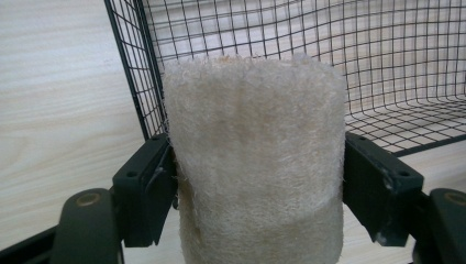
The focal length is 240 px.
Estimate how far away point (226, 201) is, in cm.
7.4
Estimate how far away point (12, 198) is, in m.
0.199
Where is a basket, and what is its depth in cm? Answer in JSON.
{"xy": [392, 42], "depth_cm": 23.3}
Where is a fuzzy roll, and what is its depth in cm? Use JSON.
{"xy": [254, 108], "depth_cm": 6.7}
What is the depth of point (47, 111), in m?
0.189
